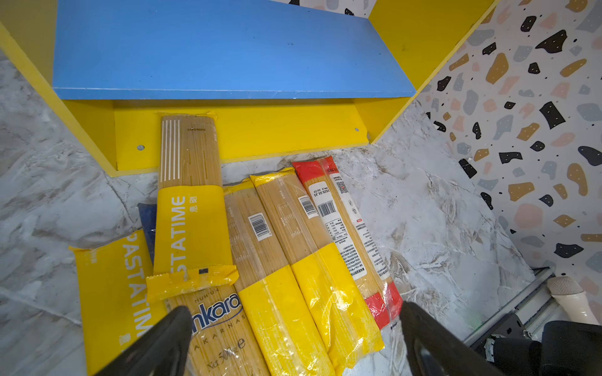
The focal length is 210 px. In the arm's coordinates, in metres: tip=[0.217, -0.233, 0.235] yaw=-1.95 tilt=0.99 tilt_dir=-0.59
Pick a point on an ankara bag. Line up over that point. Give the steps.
Ankara bag: pixel (218, 325)
Spot straight below the gripper: (245, 322)
Offset right in the picture ≈ -0.032 m
Offset up in the picture ≈ -0.003 m
Picture right, in the arm's axes = (cos(yaw), sin(yaw)) = (cos(-1.95), sin(-1.95)) = (-0.370, -0.929)
Picture up, in the arm's axes = (-sin(yaw), cos(yaw)) = (0.929, -0.370)
Move = offset right × picture right + offset up × picture up = -0.032 × (-0.370, -0.929) + (-0.003) × (0.929, -0.370) = (0.009, 0.031) m
New position = tip + move = (0.217, -0.233) + (0.009, 0.031) = (0.226, -0.202) m
Distance to move = √(0.009² + 0.031²) = 0.032 m
Already lined up (within 0.02 m)? 0.032 ≥ 0.02, so no
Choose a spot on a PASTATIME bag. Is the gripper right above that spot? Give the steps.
PASTATIME bag: pixel (192, 211)
Spot straight below the gripper: (245, 322)
Offset right in the picture ≈ -0.082 m
Offset up in the picture ≈ 0.116 m
Picture right, in the arm's axes = (cos(yaw), sin(yaw)) = (cos(-1.95), sin(-1.95)) = (-0.370, -0.929)
Picture up, in the arm's axes = (-sin(yaw), cos(yaw)) = (0.929, -0.370)
Move = offset right × picture right + offset up × picture up = -0.082 × (-0.370, -0.929) + 0.116 × (0.929, -0.370) = (0.138, 0.033) m
New position = tip + move = (0.217, -0.233) + (0.138, 0.033) = (0.355, -0.200) m
Distance to move = √(0.138² + 0.033²) = 0.142 m
Lined up (within 0.02 m)? 0.142 ≥ 0.02, so no
